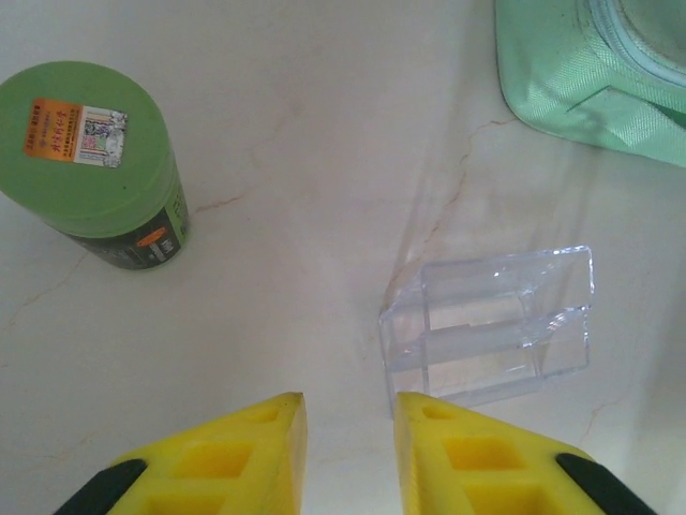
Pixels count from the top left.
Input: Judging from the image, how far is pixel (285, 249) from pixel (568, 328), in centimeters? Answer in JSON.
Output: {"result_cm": 20.0}
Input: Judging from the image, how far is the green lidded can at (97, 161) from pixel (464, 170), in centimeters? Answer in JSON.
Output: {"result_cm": 22.7}
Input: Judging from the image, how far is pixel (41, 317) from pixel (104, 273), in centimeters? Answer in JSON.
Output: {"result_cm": 3.4}
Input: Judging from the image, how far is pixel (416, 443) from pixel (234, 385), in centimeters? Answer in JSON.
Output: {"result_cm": 17.1}
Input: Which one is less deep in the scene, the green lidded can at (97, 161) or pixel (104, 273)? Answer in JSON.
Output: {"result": "green lidded can at (97, 161)"}
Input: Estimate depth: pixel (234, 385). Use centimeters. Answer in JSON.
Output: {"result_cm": 22.0}
